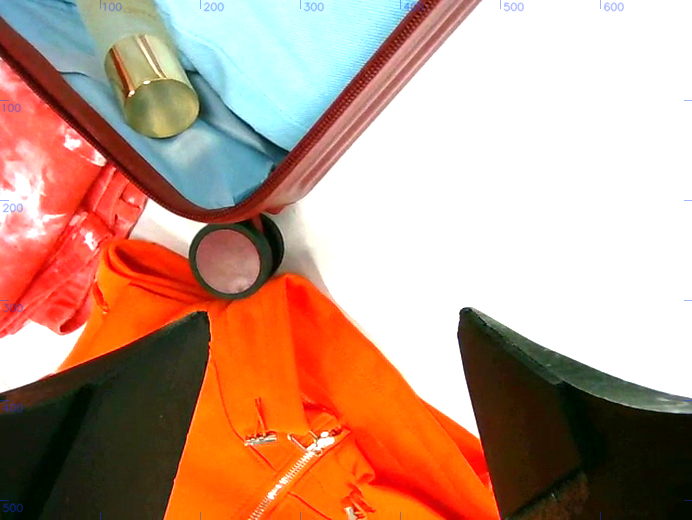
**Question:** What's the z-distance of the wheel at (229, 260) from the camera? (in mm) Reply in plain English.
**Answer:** From the lens, the wheel at (229, 260) is about 282 millimetres away.

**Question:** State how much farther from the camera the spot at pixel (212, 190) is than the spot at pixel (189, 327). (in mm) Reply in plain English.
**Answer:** The spot at pixel (212, 190) is farther from the camera than the spot at pixel (189, 327) by 102 millimetres.

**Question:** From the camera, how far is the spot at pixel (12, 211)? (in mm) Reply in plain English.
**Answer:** Relative to the camera, the spot at pixel (12, 211) sits at a depth of 302 millimetres.

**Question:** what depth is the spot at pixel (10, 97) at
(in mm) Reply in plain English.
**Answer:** In camera coordinates, the spot at pixel (10, 97) has a depth of 292 millimetres.

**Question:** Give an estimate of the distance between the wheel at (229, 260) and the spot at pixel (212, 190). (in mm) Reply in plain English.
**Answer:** A straight line from the wheel at (229, 260) to the spot at pixel (212, 190) would be 64 millimetres long.

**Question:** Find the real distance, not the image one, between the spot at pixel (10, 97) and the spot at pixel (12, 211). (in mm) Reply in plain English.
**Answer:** The distance separating the spot at pixel (10, 97) and the spot at pixel (12, 211) is roughly 78 millimetres.

